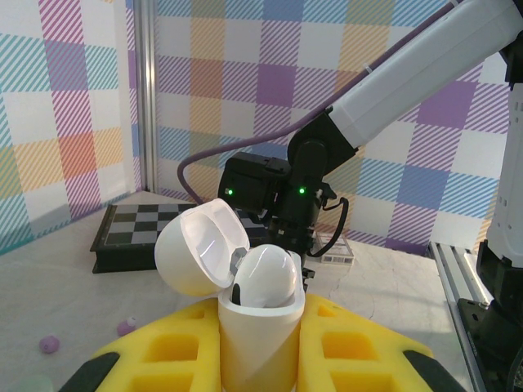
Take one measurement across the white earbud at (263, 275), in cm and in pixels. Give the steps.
Actual size ≈ 1.4 cm
Opposite edges: (237, 273), (296, 279)
Size in the image = √((296 − 237)² + (279 − 273)²) = 59 px
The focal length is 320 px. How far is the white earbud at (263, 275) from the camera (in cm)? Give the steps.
Distance = focal length × actual size / size in the image = 320 × 1.4 / 59 = 7.6 cm
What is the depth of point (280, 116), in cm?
74.4
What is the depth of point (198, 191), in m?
0.886
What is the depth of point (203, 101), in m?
0.797
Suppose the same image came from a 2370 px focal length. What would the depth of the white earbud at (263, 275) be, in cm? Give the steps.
Distance = focal length × actual size / size in the image = 2370 × 1.4 / 59 = 56.2 cm
